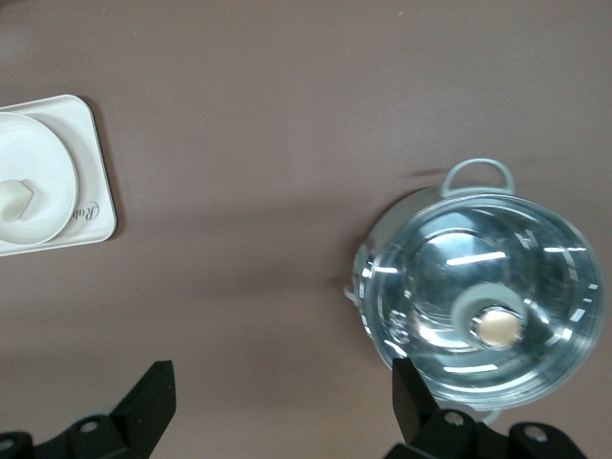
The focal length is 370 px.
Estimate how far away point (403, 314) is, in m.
0.47
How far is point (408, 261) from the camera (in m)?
0.48
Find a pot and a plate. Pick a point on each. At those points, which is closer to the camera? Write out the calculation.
Pot: at (476, 286), depth ≈ 36.4 cm
Plate: at (34, 158), depth ≈ 56.2 cm
Depths: 36.4 < 56.2
Answer: pot
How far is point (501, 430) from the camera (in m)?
0.55
